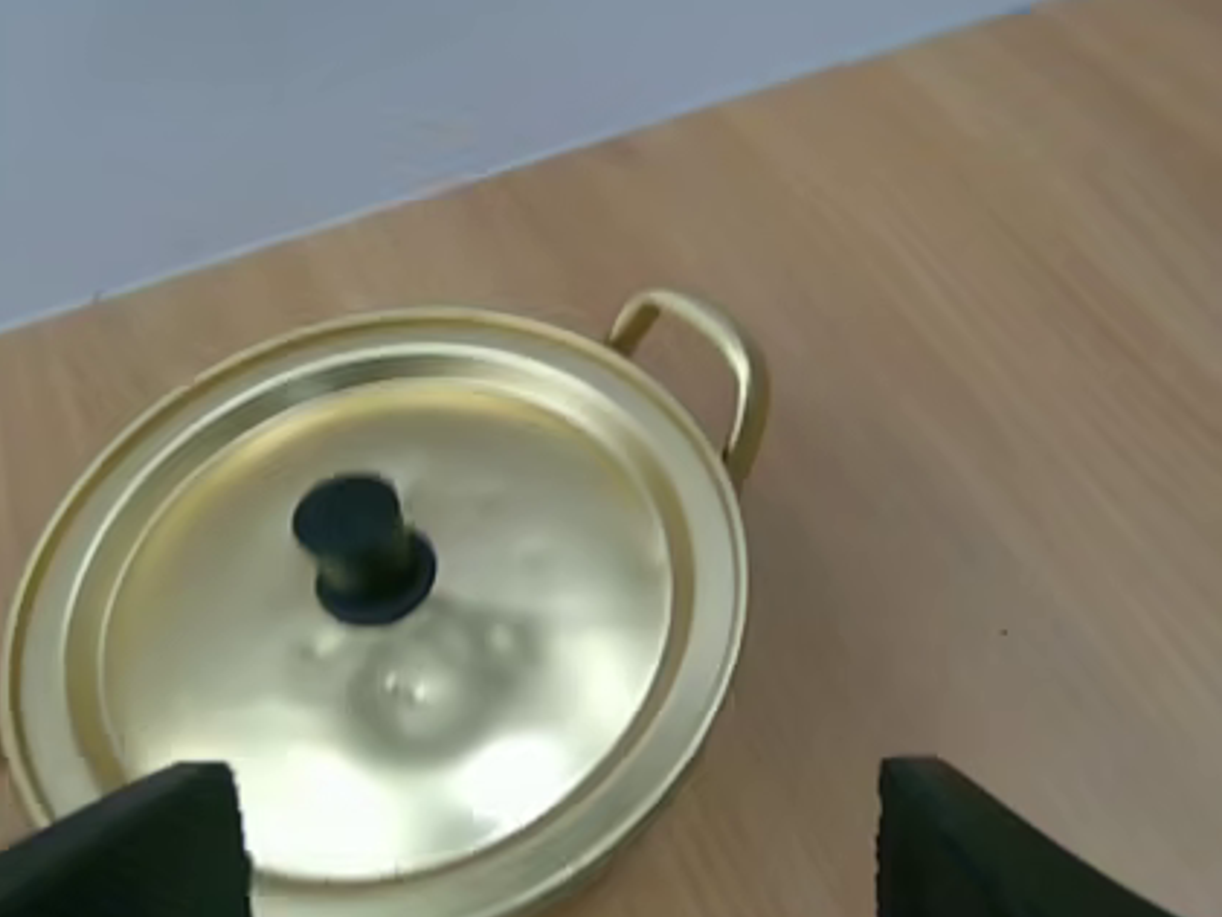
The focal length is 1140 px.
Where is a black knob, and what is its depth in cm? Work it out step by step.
Pixel: (361, 547)
Opposite edges: (340, 478), (393, 622)
Span in pixels = sqrt((393 - 340)**2 + (622 - 478)**2) = 153 px
Physical span ~ 3.3 cm
Depth = focal length * physical span / span in pixels = 1140 * 3.3 / 153 = 24.6 cm
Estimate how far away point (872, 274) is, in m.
0.41
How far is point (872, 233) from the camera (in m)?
0.43
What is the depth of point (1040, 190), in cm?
43.8
